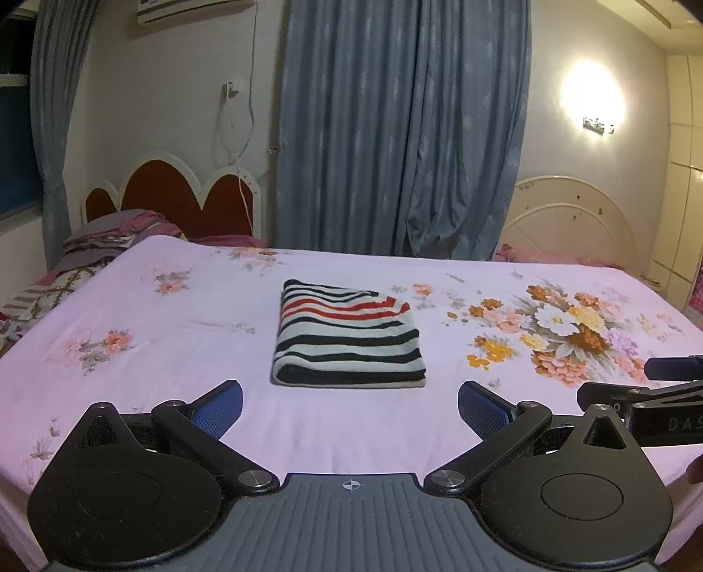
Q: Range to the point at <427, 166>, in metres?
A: Around 1.79 m.
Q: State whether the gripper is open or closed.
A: open
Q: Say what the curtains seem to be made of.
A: fabric
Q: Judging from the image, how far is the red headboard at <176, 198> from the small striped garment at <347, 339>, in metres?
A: Around 1.85 m.
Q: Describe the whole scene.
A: A bedroom is seen from behind a black gripper, with a pale pink floral sheet spread across a bed and a folded striped cloth lying on it. Behind it are two curved-top headboards, long grey-blue curtains and a lit wall lamp. Rumpled bedding lies at the left, and part of another black device shows at the right edge.
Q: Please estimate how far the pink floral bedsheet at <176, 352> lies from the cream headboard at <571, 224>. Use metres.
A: Around 2.50 m.
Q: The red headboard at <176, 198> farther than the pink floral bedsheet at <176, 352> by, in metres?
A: Around 1.32 m.
